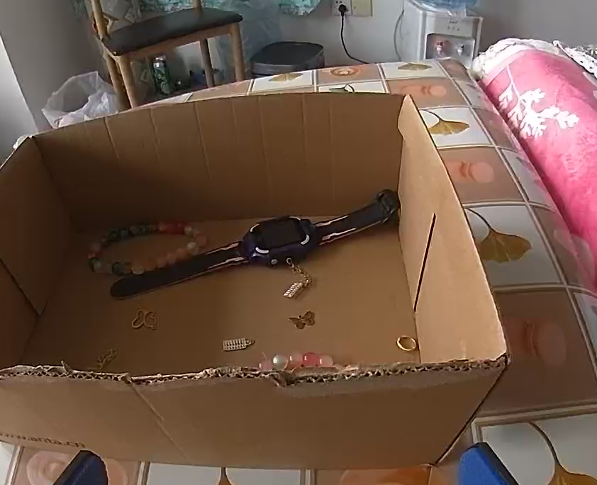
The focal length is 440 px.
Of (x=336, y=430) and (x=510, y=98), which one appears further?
(x=510, y=98)

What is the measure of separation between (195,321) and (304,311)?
77 millimetres

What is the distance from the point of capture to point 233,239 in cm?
35.3

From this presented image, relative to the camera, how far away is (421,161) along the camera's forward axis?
0.262 meters

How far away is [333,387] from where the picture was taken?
0.470 ft

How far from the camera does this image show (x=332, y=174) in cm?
34.1

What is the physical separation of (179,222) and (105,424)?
0.221 m

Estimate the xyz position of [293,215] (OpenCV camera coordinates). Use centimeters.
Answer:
(-0.4, -2.3, 36.8)

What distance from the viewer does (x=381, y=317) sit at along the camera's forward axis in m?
0.290

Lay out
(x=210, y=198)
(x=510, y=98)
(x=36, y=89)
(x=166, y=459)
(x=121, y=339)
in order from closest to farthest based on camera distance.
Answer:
(x=166, y=459), (x=121, y=339), (x=210, y=198), (x=510, y=98), (x=36, y=89)

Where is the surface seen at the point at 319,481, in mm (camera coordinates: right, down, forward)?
(12, 128, 210)

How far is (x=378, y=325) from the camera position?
11.22 inches

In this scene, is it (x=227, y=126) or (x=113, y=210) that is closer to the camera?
(x=227, y=126)

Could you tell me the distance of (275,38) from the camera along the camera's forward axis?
1.692m

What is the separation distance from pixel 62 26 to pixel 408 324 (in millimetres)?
1946

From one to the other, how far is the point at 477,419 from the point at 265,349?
0.465 ft

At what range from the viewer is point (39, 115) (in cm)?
145.6

